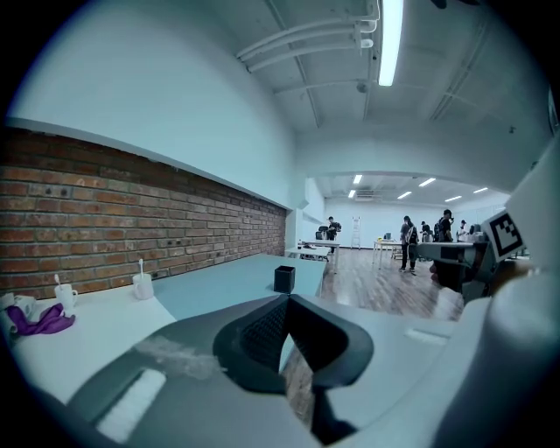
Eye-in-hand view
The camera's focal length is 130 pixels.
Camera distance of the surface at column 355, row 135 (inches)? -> 73.1 inches
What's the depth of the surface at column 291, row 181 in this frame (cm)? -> 209.4 centimeters
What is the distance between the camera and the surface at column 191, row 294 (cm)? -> 49.7 centimeters
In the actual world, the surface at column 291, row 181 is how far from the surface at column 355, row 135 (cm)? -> 143.3 centimeters
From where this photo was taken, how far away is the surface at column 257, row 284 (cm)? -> 68.9 centimeters
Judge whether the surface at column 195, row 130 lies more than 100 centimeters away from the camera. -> No
